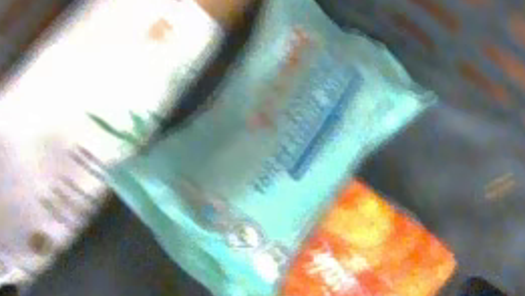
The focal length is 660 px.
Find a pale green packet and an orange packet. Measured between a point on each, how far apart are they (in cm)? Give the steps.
Pale green packet: pixel (230, 188), depth ≈ 23.2 cm
Orange packet: pixel (373, 266), depth ≈ 24.5 cm
Difference in the image plane ≈ 6.2 cm
Depth difference = 24.5 - 23.2 = 1.3 cm
Total distance = sqrt(difference in the image plane^2 + depth difference^2) = sqrt(6.2^2 + 1.3^2) = 6.3 cm
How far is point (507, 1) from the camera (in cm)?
20.5
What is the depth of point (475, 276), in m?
0.270
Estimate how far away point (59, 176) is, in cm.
23.6
